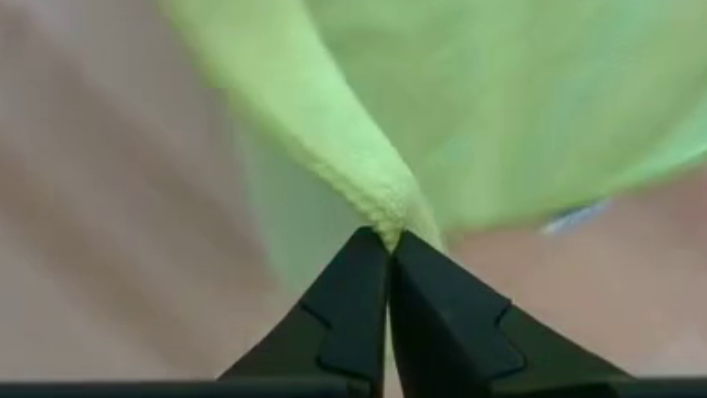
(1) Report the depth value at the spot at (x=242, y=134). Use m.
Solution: I'd estimate 0.217 m.
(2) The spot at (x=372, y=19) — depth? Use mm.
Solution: Around 196 mm.
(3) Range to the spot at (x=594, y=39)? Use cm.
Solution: 19.2 cm from the camera.
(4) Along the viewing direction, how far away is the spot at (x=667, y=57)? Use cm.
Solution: That's 19.2 cm.
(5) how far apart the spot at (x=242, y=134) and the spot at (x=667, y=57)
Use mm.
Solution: That's roughly 147 mm.
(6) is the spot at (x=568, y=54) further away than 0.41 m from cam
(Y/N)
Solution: N
